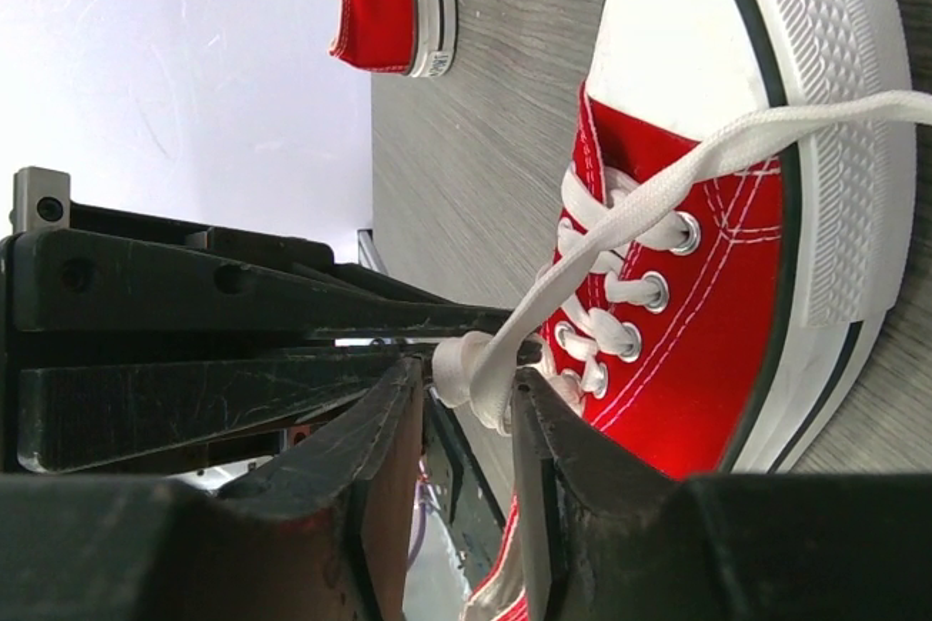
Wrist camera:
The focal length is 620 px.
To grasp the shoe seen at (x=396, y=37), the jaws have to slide left.
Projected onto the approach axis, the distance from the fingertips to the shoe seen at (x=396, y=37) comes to 26.4 centimetres.
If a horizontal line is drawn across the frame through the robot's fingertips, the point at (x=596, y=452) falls below it.
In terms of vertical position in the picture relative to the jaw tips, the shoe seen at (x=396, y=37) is further up.
